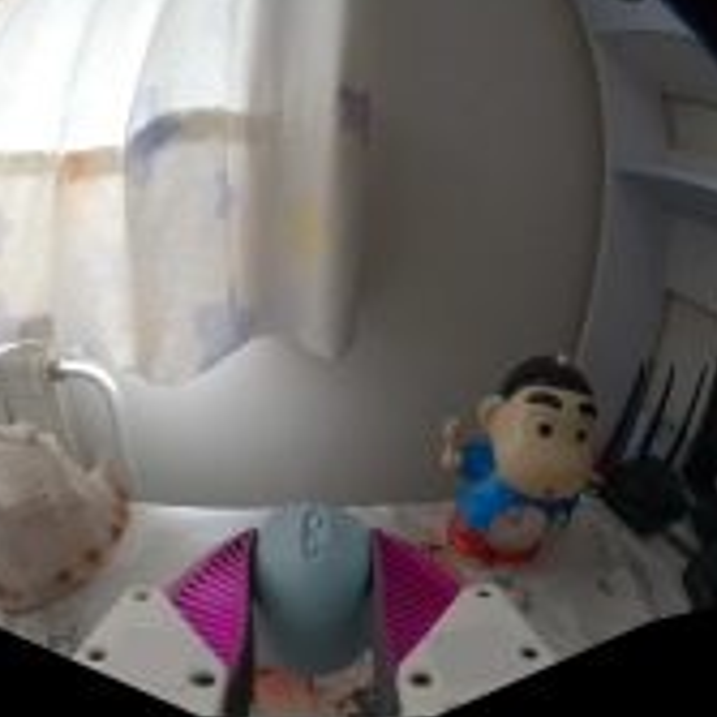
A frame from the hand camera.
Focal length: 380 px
[request] From where this photo was taken, how far away is the conch shell @ (32, 478)? (Unit: inches)
[reply] Estimated at 8.1 inches.
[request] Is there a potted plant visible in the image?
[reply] No, there is no potted plant visible.
[request] How much distance separates the camera from the surface at (191, 543)? (Unit: inches)
[reply] 12.4 inches from the camera.
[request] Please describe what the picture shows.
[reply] A gripper with magenta fingers is positioned around a grey-blue computer mouse on a white marbled surface, with a large seashell to the left, a cartoon boy figurine to the right and a curtained window behind.
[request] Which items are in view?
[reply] Mouse, seashell, cartoon figurine, curtain, shelves, black device with antennas, gripper.
